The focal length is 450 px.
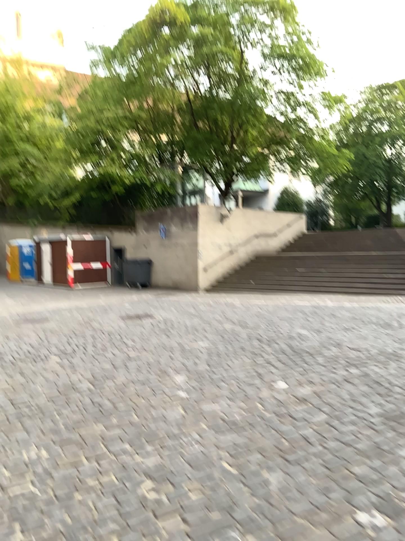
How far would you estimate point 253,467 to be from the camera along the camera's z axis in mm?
2918

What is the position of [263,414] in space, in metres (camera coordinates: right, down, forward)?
(0.51, 1.22, 3.80)

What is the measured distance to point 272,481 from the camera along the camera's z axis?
2.74 meters

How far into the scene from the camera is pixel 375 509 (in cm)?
242

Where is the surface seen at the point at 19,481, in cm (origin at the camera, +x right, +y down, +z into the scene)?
(-116, 134, 284)

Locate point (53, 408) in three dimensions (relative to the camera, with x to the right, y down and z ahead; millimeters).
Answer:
(-1388, 1278, 4156)

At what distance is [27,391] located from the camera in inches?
184

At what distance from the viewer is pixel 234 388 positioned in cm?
449

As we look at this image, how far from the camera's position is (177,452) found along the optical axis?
3146 mm

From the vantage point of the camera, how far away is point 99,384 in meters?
4.78

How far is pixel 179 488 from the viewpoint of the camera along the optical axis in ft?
8.82

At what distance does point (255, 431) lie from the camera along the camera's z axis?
3.47 metres

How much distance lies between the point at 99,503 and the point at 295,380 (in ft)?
8.69

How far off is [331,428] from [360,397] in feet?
2.60
